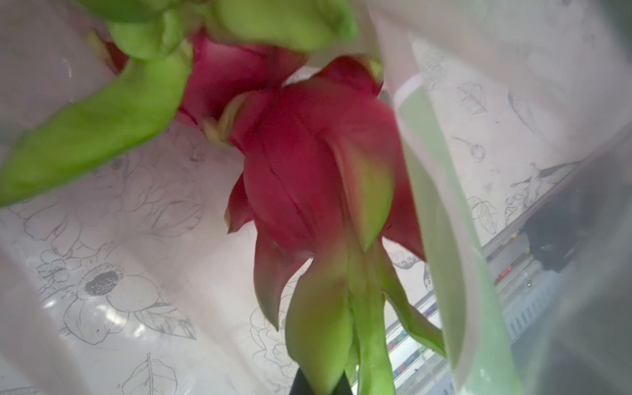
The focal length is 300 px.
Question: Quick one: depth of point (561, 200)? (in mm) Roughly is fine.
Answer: 405 mm

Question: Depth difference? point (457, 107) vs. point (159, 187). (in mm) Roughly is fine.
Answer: 101 mm

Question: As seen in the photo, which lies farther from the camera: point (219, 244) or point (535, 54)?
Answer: Point (535, 54)

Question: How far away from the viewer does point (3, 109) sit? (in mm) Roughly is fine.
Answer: 212 mm

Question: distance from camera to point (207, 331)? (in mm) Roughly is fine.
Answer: 255 mm

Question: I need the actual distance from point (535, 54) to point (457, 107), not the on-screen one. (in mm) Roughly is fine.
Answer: 145 mm

